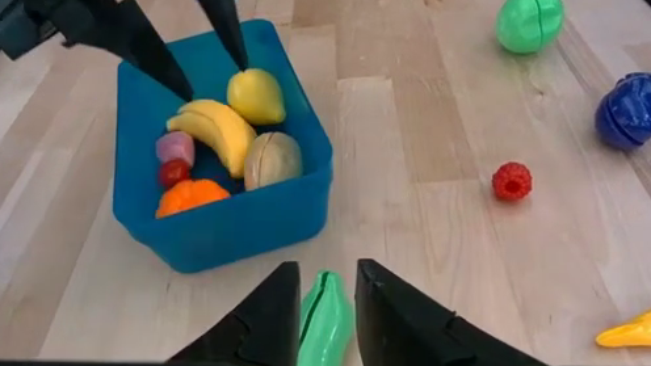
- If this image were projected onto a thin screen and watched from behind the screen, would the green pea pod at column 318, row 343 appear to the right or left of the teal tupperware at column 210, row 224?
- left
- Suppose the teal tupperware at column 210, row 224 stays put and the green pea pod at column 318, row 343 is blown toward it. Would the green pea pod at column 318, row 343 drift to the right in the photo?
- no
